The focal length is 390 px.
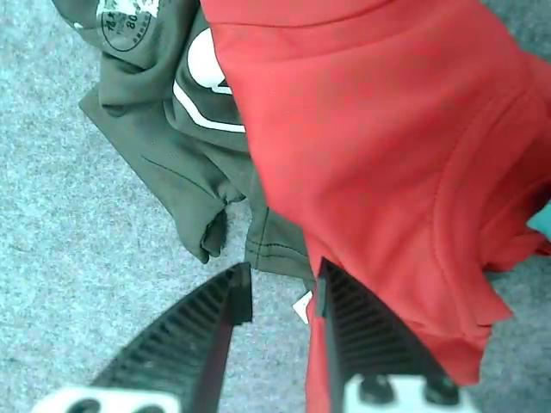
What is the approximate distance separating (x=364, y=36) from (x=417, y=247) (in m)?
0.089

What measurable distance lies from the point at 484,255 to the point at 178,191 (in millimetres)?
152

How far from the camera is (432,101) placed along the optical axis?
0.491ft

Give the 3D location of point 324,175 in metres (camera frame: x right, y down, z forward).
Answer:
(0.020, -0.012, 0.151)

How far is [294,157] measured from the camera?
0.505 feet

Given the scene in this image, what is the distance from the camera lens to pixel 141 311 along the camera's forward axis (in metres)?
0.238

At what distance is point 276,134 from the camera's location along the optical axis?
6.27 inches

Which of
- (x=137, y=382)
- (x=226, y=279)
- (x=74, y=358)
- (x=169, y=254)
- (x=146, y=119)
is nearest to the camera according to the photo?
(x=137, y=382)

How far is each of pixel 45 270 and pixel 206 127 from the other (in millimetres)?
140

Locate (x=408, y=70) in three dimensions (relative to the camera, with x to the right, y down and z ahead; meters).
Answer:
(0.051, -0.052, 0.149)

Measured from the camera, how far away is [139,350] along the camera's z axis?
89 millimetres

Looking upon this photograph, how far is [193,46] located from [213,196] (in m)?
0.071

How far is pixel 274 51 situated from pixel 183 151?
0.069 meters

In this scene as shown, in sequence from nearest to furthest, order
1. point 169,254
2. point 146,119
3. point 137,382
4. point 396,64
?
point 137,382 → point 396,64 → point 146,119 → point 169,254

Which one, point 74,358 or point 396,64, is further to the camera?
point 74,358

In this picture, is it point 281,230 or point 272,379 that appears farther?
point 272,379

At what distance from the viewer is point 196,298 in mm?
109

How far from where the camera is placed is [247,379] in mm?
244

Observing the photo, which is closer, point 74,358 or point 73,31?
point 73,31

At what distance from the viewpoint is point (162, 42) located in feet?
0.567

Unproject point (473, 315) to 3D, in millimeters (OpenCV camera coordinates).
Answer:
(89, 48, 174)

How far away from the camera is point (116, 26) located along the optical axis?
0.567 feet

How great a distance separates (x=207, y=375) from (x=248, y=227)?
0.132 meters
